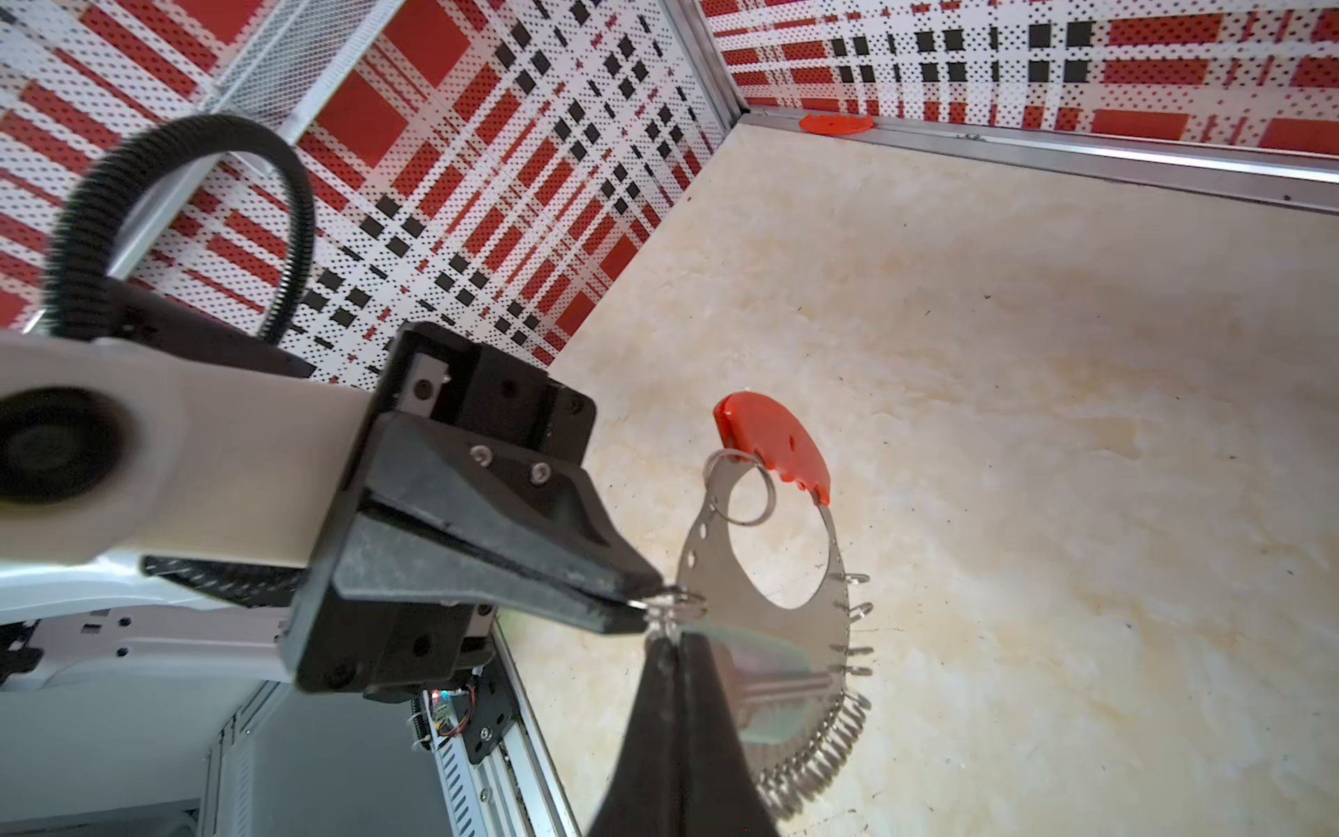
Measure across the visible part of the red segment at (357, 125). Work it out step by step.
True span ≈ 6.6 cm
Edges: (343, 143), (382, 96)
Span in the image = √((382 − 343)² + (143 − 96)²) = 61 px
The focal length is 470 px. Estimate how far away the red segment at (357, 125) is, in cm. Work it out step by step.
Depth = focal length × true span ÷ span in the image = 470 × 6.6 ÷ 61 = 50.9 cm
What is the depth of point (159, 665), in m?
0.323
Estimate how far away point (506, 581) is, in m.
0.106
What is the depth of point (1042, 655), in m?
0.304
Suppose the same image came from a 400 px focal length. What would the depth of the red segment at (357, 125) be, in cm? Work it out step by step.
Depth = focal length × true span ÷ span in the image = 400 × 6.6 ÷ 61 = 43.3 cm
